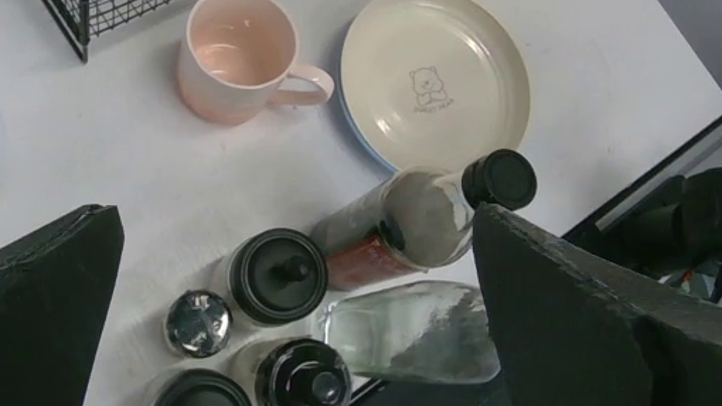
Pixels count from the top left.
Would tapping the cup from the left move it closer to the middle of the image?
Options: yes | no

yes

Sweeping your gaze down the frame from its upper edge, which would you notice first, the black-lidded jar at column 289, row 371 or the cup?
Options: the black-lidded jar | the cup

the cup

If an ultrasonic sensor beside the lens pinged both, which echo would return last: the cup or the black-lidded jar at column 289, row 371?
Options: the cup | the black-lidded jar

the cup

